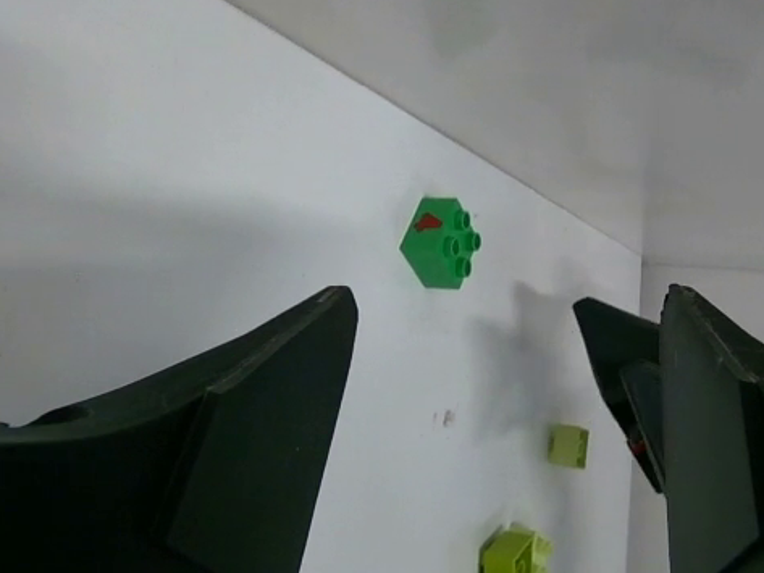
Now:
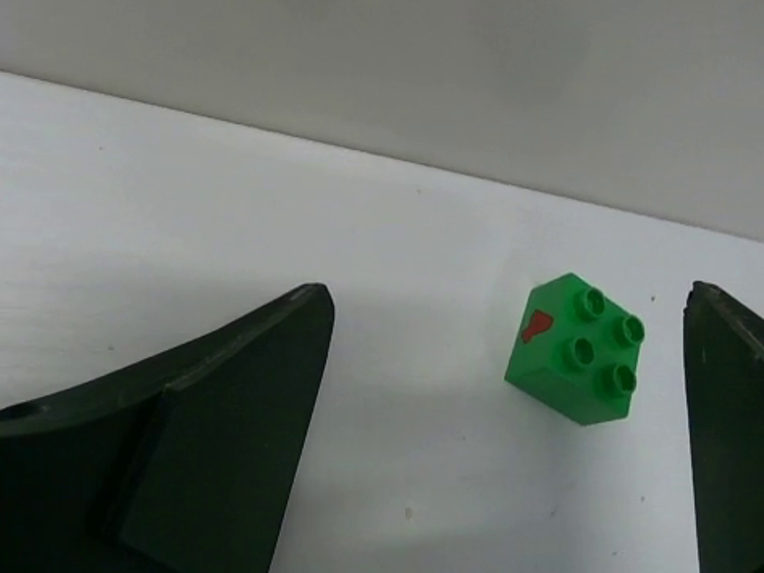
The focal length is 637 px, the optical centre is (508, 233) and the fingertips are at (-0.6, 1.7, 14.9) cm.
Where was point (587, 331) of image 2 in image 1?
[456, 235]
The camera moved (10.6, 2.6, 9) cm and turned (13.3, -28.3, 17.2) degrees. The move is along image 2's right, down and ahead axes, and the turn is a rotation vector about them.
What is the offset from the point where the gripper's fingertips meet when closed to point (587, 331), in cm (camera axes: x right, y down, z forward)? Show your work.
Match in image 1: (456, 235)
Lens distortion: small
Without the rotation = (456, 235) rotated by (-13.3, 28.3, -17.2) degrees = (815, 359)
Shift in x = 815 - 587 = 228 px
Pixels from centre = 815 - 508 = 307 px
Depth = (focal length · move right - pixels from centre · move ahead) / shift = (637 · 10.6 - 307 · 9) / 228 = (6752.2 - 2763) / 228 = 3989.2 / 228 = 17.5 cm
Right of the camera = (x - centre x) · depth / focal length = (587 - 508) · 17.5 / 637 = 2.2 cm
Down from the camera = (y - centre y) · depth / focal length = (331 - 233) · 17.5 / 637 = 2.7 cm
From the fingertips = (right, down, depth) - fingertips = (2.2, 2.7, 17.5) - (-0.6, 1.7, 14.9) = (2.8, 1.0, 2.6) cm
Between the fingers? no
